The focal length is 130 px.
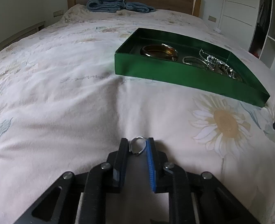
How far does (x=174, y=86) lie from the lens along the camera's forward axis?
0.161m

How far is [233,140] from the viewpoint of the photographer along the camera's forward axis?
107 mm

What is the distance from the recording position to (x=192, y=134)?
0.112 metres

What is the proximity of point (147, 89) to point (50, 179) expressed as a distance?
0.144 m

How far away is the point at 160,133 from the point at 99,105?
70mm

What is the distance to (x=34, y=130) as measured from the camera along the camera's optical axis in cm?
10.0

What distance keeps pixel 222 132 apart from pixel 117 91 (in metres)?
0.130

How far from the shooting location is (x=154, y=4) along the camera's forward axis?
1.157 m

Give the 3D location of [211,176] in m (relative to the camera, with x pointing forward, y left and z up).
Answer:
(0.061, -0.046, -0.040)

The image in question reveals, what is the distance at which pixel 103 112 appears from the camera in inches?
4.94

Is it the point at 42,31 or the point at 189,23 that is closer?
the point at 42,31

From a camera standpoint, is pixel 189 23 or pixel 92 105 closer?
pixel 92 105

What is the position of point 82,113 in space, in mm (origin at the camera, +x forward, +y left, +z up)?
(122, 57, -2)

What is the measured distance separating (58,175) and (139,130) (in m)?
0.083

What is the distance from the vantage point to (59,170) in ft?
0.266

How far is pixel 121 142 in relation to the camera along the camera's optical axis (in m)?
0.100

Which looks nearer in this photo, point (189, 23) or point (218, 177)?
point (218, 177)
